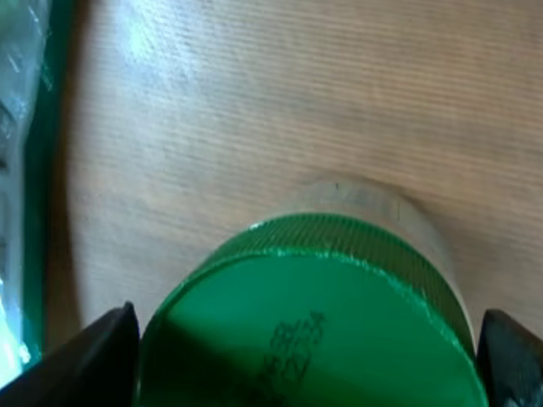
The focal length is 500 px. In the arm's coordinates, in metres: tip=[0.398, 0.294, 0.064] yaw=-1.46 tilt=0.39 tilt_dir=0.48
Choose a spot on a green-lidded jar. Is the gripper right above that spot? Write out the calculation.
Green-lidded jar: at (310, 332)
Spot straight below the gripper: (307, 335)
Error right in the image ≈ 0.002 m
Error up in the image ≈ 0.006 m
Image right, in the arm's axes = (cos(yaw), sin(yaw)) = (cos(-1.46), sin(-1.46)) = (0.111, -0.994)
Image up, in the arm's axes = (-sin(yaw), cos(yaw)) = (0.994, 0.111)
Move = error right × image right + error up × image up = 0.002 × (0.111, -0.994) + 0.006 × (0.994, 0.111) = (0.006, -0.001) m
Target = tip + move = (0.398, 0.294) + (0.006, -0.001) = (0.404, 0.293) m
Length of the move = √(0.006² + (-0.001)²) = 0.006 m
Lined up (within 0.02 m)? 0.006 < 0.02, so yes
